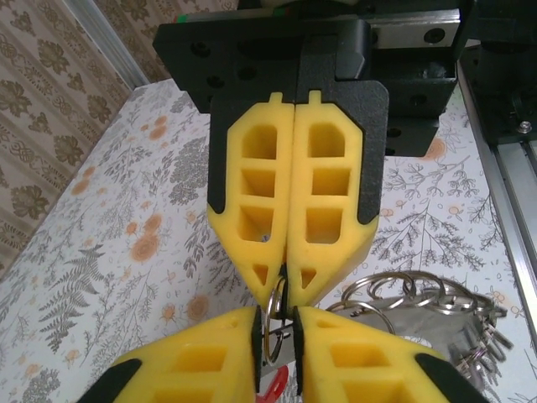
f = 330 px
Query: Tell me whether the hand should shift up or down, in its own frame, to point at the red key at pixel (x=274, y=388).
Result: Down.
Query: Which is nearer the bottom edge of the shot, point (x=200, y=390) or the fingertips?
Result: Point (x=200, y=390).
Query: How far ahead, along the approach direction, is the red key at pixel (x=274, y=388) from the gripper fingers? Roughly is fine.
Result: Approximately 12 centimeters.
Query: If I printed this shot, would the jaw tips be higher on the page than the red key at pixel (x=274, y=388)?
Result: Yes.
